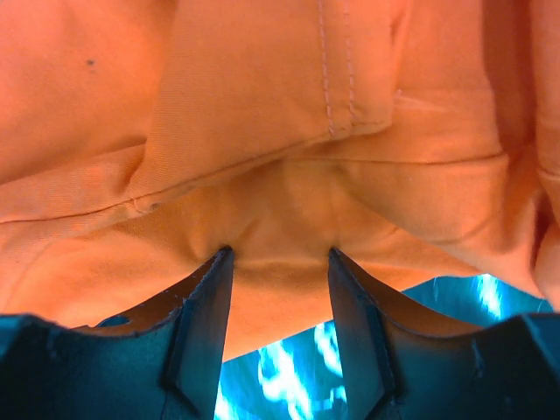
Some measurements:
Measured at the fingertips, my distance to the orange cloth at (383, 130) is 0.069 m.
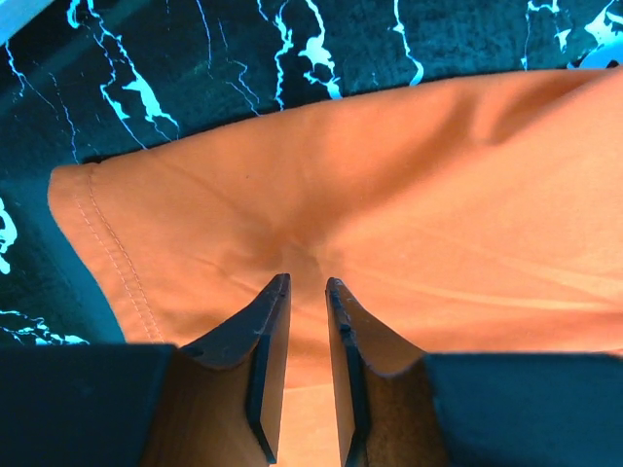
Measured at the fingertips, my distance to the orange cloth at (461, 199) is 0.067 m.
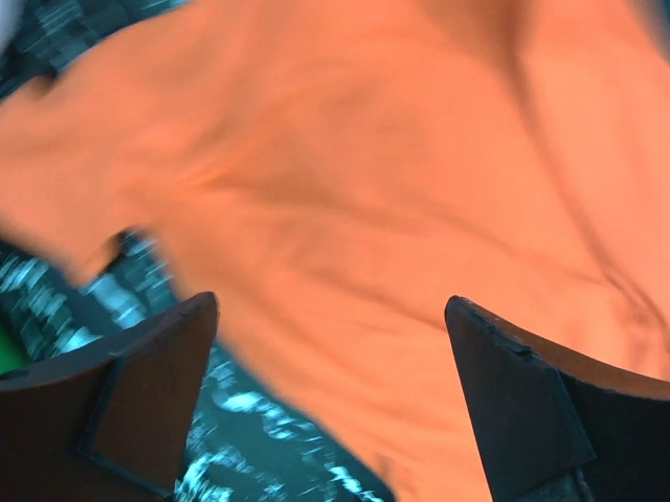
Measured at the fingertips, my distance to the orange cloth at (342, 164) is 0.173 m.
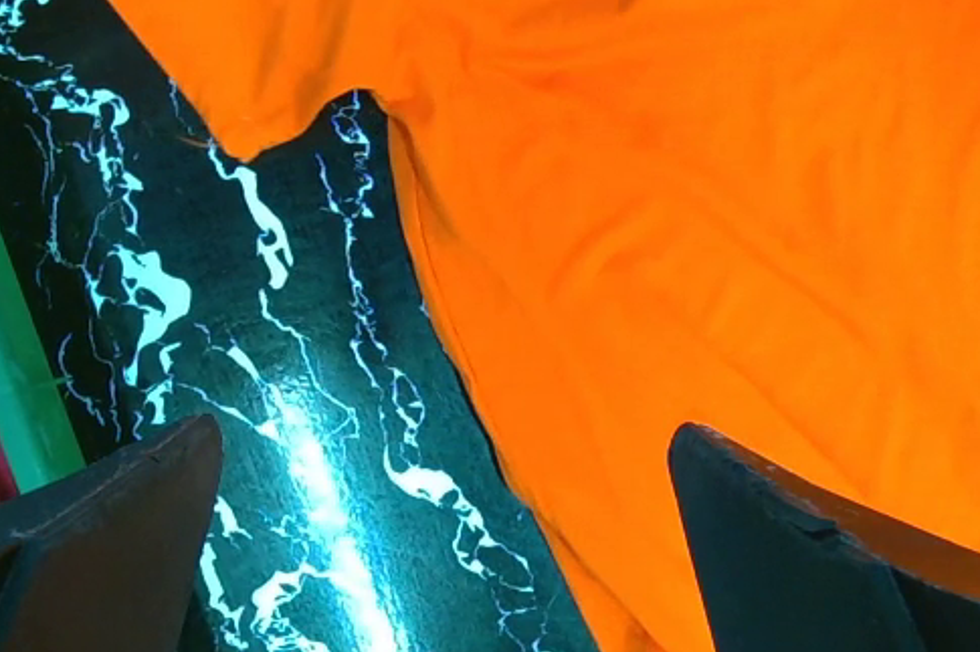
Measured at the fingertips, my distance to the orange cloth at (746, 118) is 0.252 m.
